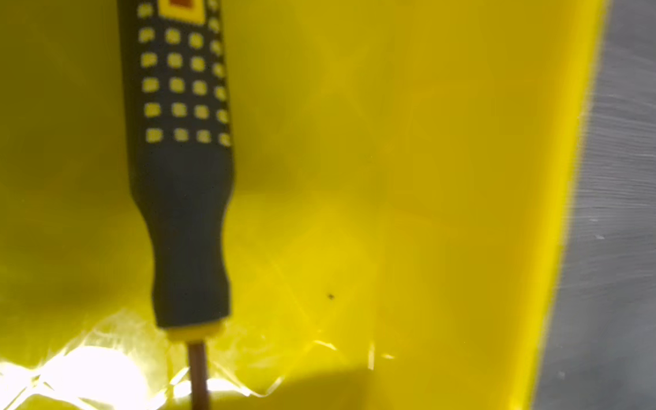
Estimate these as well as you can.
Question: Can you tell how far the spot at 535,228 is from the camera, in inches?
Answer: about 4.6 inches

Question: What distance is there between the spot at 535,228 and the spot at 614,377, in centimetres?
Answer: about 29.6 centimetres

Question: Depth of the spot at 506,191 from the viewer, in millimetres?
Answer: about 124 millimetres

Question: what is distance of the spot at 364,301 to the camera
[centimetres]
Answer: about 17.3 centimetres

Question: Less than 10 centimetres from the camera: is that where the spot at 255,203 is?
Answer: no

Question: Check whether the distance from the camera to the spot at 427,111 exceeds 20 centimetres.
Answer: no

